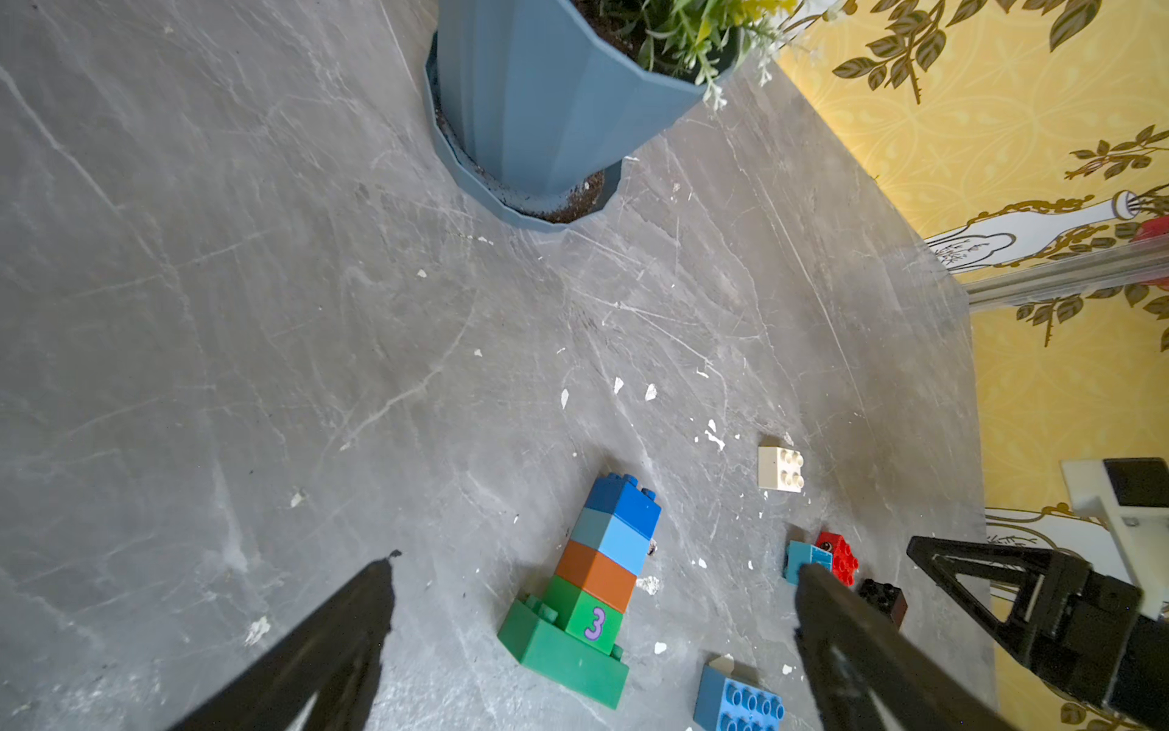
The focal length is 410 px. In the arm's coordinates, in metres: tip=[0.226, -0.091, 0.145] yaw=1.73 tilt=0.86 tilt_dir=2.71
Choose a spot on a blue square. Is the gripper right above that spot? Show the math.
Blue square: pixel (614, 496)
Spot straight below the gripper: (440, 512)
Offset right in the image ≈ 0.091 m
Offset up in the image ≈ 0.005 m
Image right, in the arm's axes = (cos(yaw), sin(yaw)) = (cos(1.73), sin(1.73)) = (-0.159, 0.987)
Image up, in the arm's axes = (-sin(yaw), cos(yaw)) = (-0.987, -0.159)
Move = offset right · image right + offset up · image up = 0.091 · (-0.159, 0.987) + 0.005 · (-0.987, -0.159) = (-0.019, 0.089) m
New position = tip + move = (0.226, -0.091) + (-0.019, 0.089) = (0.207, -0.002) m
Length of the move = √((-0.019)² + 0.089²) = 0.091 m
Lined up (within 0.02 m)? 0.091 ≥ 0.02, so no
